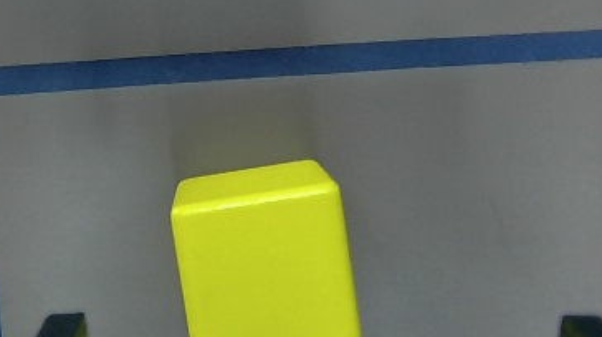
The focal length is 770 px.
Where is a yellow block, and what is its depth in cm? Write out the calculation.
Location: (262, 242)
Edge pixels: (181, 276), (348, 250)
Size in pixels = sqrt((348 - 181)**2 + (276 - 250)**2) = 169 px
Actual size ~ 4.9 cm
Depth = focal length * actual size / size in pixels = 770 * 4.9 / 169 = 22.3 cm
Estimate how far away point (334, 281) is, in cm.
22.3
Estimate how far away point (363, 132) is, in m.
0.269
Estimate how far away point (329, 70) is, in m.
0.268
